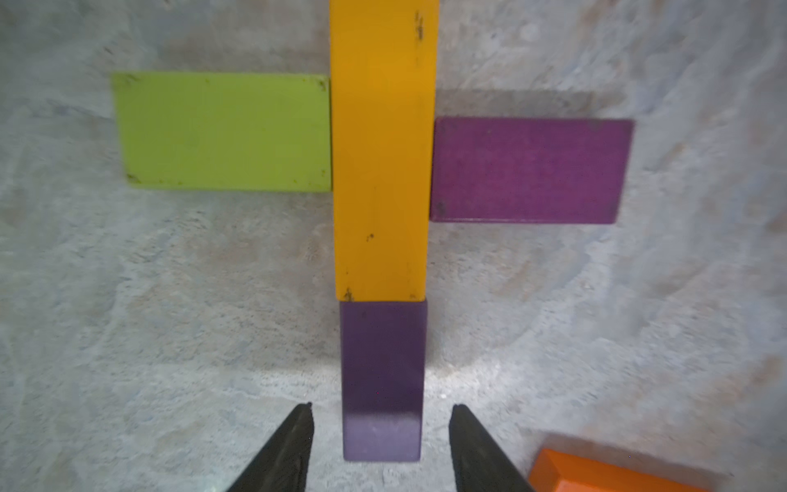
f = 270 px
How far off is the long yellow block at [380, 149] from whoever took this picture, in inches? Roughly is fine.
3 in.
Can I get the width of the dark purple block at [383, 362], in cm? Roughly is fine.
3 cm.
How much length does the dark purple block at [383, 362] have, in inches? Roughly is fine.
2 in.
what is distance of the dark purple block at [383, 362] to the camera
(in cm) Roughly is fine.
9 cm.
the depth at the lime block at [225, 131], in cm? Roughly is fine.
8 cm.
